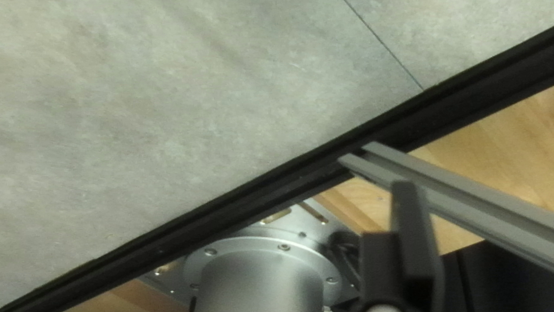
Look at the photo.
The z-distance from the camera to the spot at (111, 101) is 38 centimetres.
The z-distance from the camera to the spot at (53, 32) is 35 centimetres.
Between the spot at (132, 286) and the spot at (176, 173), the nearer to the camera turns out to be the spot at (176, 173).
By my estimate, the spot at (72, 126) is 40 centimetres from the camera.
Between the spot at (147, 242) and the spot at (130, 149), the greater distance from the camera belongs to the spot at (147, 242).
